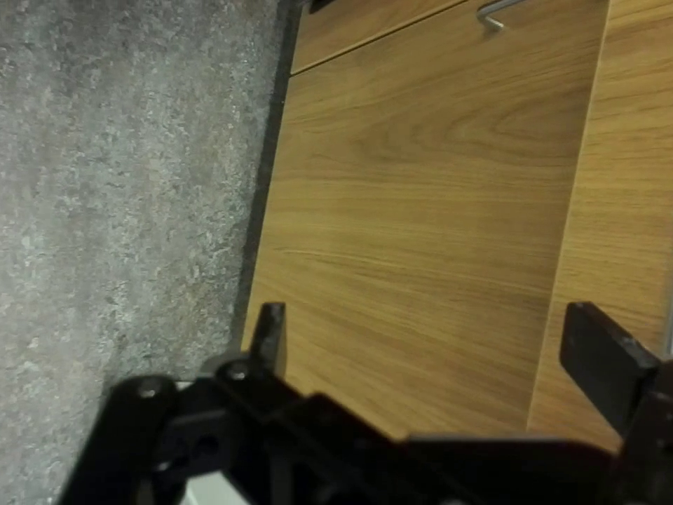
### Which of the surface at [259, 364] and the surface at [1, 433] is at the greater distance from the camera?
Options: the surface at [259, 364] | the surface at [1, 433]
the surface at [1, 433]

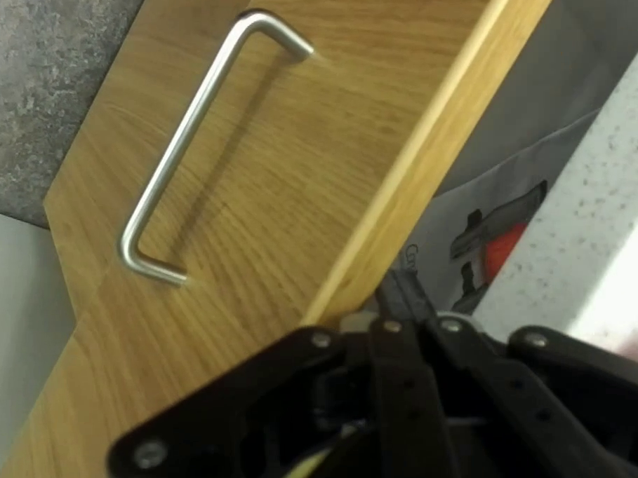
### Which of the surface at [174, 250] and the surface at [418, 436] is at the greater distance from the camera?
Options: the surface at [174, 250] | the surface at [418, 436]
the surface at [174, 250]

